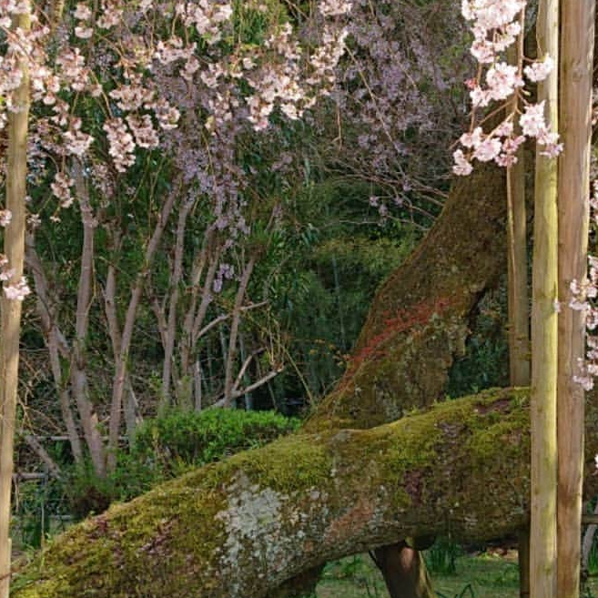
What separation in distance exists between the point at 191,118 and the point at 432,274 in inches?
98.6

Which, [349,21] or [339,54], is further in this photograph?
[349,21]

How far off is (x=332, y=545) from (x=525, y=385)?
72 centimetres

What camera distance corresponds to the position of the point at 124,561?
104 inches

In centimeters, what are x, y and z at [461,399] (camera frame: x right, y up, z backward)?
(48, -29, -294)

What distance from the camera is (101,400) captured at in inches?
247

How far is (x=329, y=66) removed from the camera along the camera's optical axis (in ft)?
8.82

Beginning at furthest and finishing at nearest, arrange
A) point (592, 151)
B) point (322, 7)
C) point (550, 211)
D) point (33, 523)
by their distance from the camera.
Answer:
1. point (33, 523)
2. point (592, 151)
3. point (322, 7)
4. point (550, 211)

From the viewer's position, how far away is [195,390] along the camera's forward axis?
244 inches

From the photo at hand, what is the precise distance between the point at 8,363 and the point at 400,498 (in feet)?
3.88

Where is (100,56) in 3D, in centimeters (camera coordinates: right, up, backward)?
(-105, 128, -512)

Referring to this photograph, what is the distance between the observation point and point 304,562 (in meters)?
2.74

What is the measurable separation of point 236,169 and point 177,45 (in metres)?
3.04

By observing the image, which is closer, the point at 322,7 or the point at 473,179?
the point at 322,7

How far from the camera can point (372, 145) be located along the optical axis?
6.40 metres

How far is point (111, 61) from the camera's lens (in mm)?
5037

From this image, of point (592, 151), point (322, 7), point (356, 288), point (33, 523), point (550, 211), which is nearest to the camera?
point (550, 211)

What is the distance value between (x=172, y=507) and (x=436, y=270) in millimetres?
1196

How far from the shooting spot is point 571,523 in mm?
1836

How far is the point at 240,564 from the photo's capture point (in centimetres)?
266

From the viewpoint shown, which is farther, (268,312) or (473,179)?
(268,312)

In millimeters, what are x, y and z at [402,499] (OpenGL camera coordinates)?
(283, -545, -2745)

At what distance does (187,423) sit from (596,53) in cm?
261
